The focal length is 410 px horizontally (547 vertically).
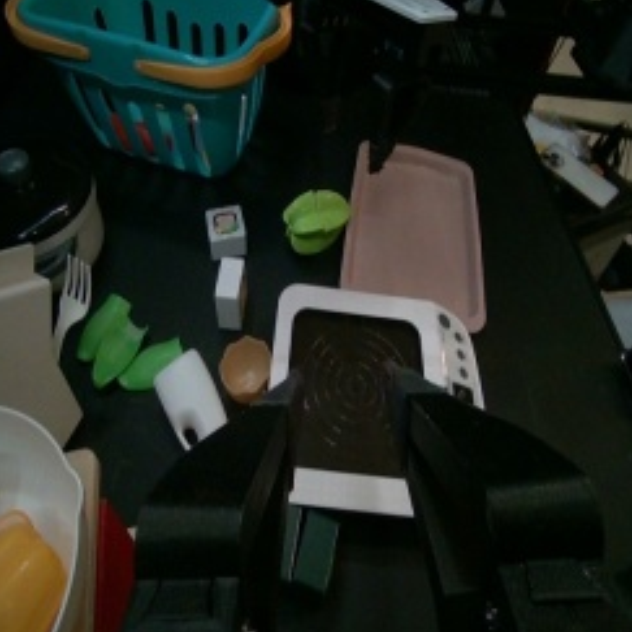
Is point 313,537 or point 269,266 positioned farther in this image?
point 269,266

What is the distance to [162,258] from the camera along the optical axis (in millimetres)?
449

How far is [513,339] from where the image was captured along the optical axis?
0.444 m

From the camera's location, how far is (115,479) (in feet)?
1.098

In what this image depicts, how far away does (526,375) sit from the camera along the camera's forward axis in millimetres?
423

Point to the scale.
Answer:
(365,401)

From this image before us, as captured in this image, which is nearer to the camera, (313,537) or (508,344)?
(313,537)

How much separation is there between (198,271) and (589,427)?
1.380 feet

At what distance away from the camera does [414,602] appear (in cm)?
31.1

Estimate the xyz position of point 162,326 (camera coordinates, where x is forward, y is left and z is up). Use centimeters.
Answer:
(40.9, 15.3, -0.8)

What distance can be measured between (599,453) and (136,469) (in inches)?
16.82

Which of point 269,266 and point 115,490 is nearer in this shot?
point 115,490

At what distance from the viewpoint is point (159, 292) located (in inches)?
16.85

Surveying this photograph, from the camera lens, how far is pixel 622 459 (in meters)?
0.387

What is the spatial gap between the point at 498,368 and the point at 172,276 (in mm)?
352

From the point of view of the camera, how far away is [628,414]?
0.411 meters

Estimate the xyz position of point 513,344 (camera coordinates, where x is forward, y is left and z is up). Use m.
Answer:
(0.440, -0.216, -0.024)

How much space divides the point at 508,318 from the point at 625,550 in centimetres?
19.4
